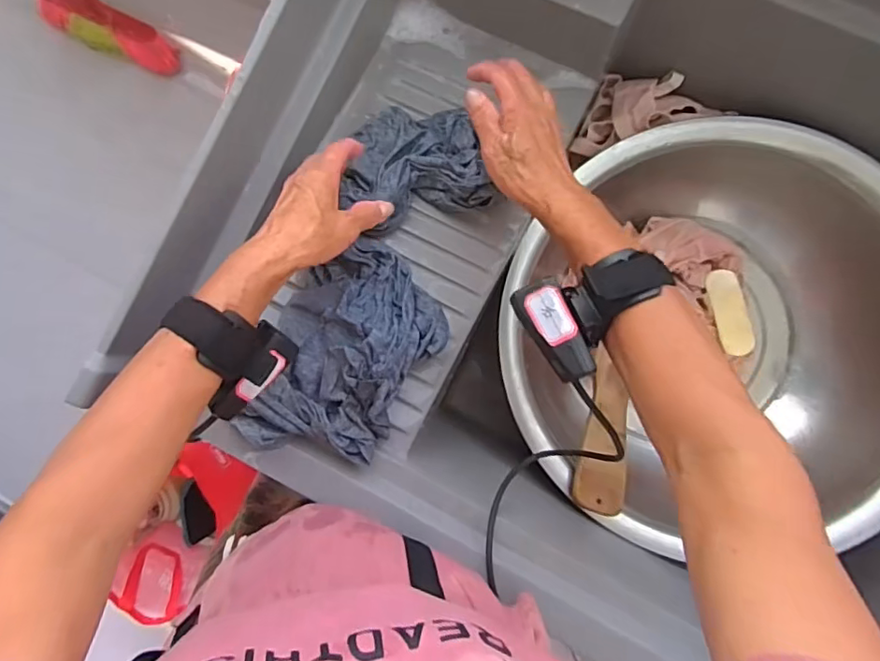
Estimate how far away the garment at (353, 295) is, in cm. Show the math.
Edges: (458, 107), (316, 443)
Actual size ≈ 31.1 cm
Size in the image = √((458 - 316)² + (443 - 107)²) = 365 px
Focal length ≈ 550 px
Depth = focal length · actual size / size in the image = 550 · 31.1 / 365 = 46.9 cm
